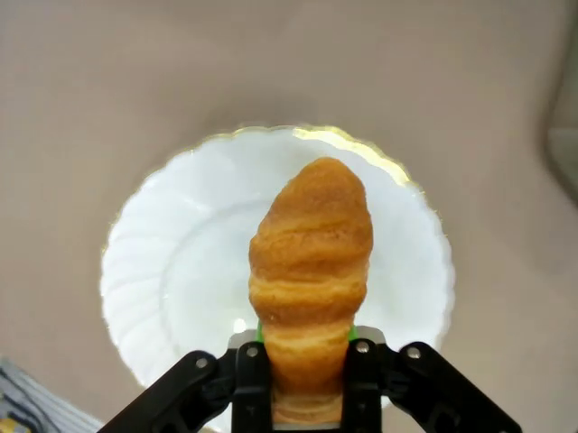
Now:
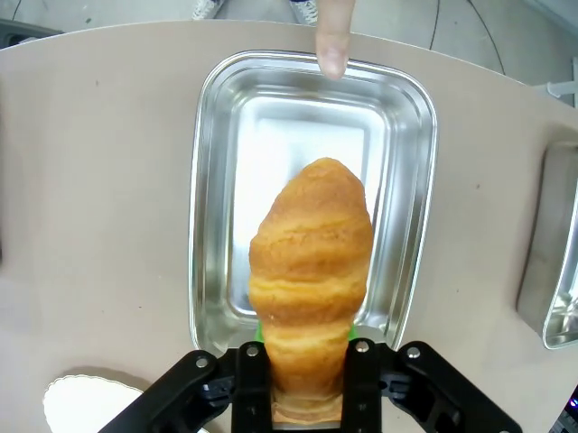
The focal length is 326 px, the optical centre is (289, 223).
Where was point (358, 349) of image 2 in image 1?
on the gripper
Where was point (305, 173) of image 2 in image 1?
moved
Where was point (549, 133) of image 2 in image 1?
out of view
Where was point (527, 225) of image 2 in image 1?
out of view
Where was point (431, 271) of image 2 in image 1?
out of view
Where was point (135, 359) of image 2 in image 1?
[418, 150]
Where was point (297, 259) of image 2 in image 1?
moved
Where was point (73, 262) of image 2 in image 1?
out of view
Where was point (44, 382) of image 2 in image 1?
[172, 145]
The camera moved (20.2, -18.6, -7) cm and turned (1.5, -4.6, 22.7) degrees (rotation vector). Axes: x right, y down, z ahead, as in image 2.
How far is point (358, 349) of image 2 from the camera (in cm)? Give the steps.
Match in image 1: it moves with the camera, so can't triangulate
Depth by eye ≈ 10.2 cm
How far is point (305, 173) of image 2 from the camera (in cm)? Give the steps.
Match in image 1: it moved, so can't triangulate
Depth by eye ≈ 10.9 cm
